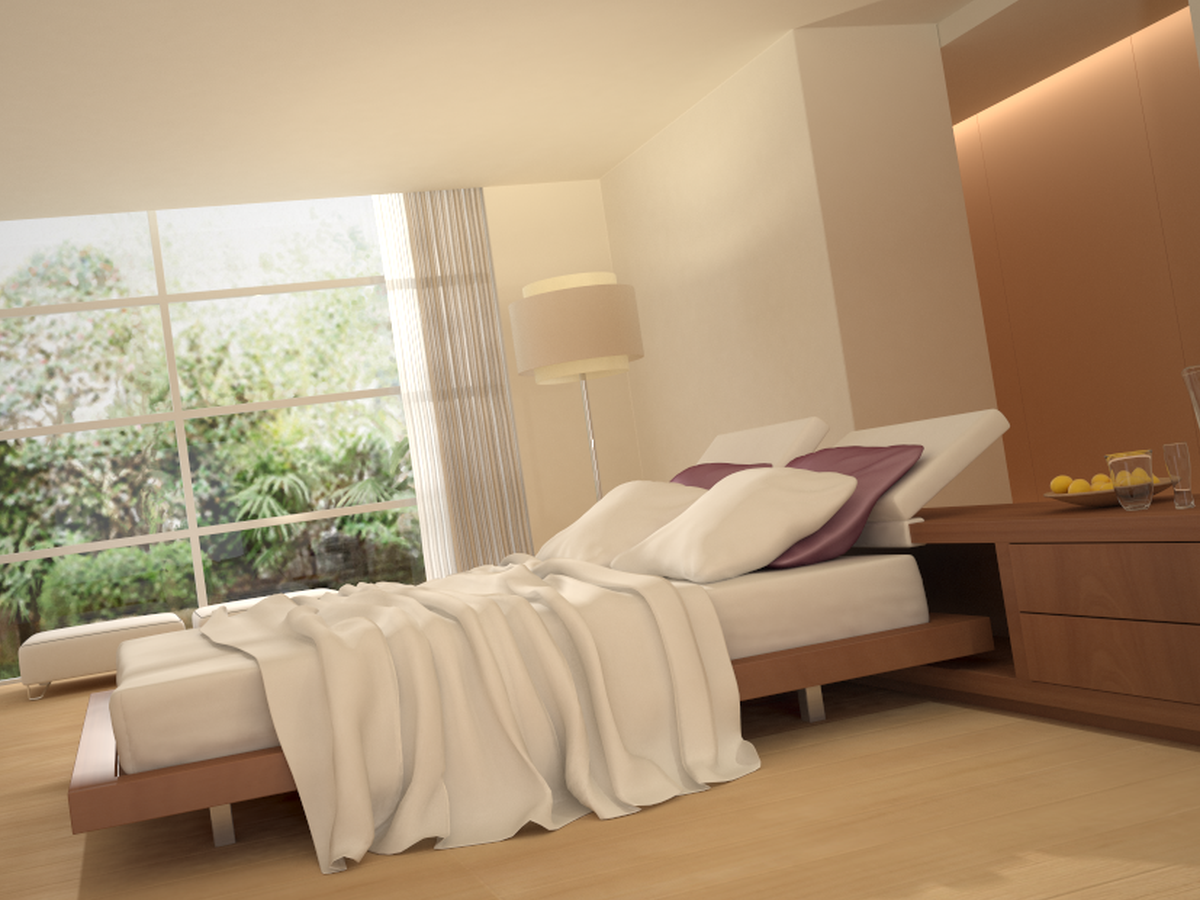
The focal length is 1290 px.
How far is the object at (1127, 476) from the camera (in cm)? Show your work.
Opposite edges: (1130, 451), (1129, 510)
Real size ≈ 14.8 cm
Size in pixels = √((1130 − 1129)² + (510 − 451)²) = 59 px
Depth = focal length × real size / size in pixels = 1290 × 14.8 / 59 = 323.6 cm
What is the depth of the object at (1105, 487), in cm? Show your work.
Opposite edges: (1051, 483), (1168, 482)
Real size ≈ 31.3 cm
Size in pixels = √((1168 − 1051)² + (483 − 482)²) = 117 px
Depth = focal length × real size / size in pixels = 1290 × 31.3 / 117 = 345.1 cm
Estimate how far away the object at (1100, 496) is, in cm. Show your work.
Opposite edges: (1045, 498), (1170, 481)
Real size ≈ 33.6 cm
Size in pixels = √((1170 − 1045)² + (498 − 481)²) = 126 px
Depth = focal length × real size / size in pixels = 1290 × 33.6 / 126 = 344.0 cm
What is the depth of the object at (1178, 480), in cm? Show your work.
Opposite edges: (1175, 442), (1183, 509)
Real size ≈ 15.9 cm
Size in pixels = √((1183 − 1175)² + (509 − 442)²) = 67 px
Depth = focal length × real size / size in pixels = 1290 × 15.9 / 67 = 306.1 cm
